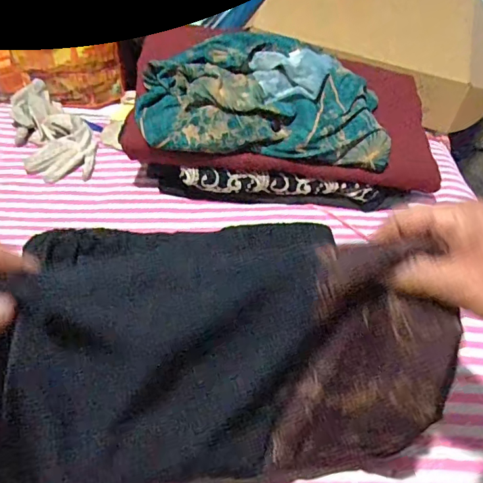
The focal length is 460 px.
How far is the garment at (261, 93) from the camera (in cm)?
57.7
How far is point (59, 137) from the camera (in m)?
0.655
